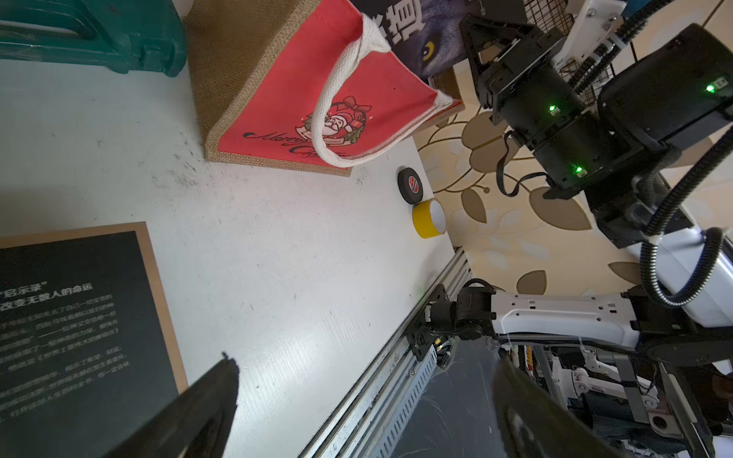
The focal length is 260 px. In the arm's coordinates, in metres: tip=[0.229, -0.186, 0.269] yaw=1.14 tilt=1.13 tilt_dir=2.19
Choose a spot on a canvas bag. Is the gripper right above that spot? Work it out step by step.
Canvas bag: at (291, 64)
Going straight down, the gripper lands at: (183, 361)
Offset right in the picture ≈ -0.018 m (measured in the arm's xy plane; from this camera angle, the point appears right of the landing spot)
Offset up in the picture ≈ 0.221 m
Picture right, in the arm's axes = (cos(yaw), sin(yaw)) = (cos(1.14), sin(1.14)) = (0.418, 0.909)
Picture up, in the arm's axes = (-sin(yaw), cos(yaw)) = (-0.909, 0.418)
Move = offset right × picture right + offset up × picture up = -0.018 × (0.418, 0.909) + 0.221 × (-0.909, 0.418) = (-0.208, 0.076) m
New position = tip + move = (0.229, -0.186) + (-0.208, 0.076) = (0.021, -0.110) m
Distance to move = √((-0.208)² + 0.076²) = 0.221 m
Lined up (within 0.02 m)? 0.221 ≥ 0.02, so no
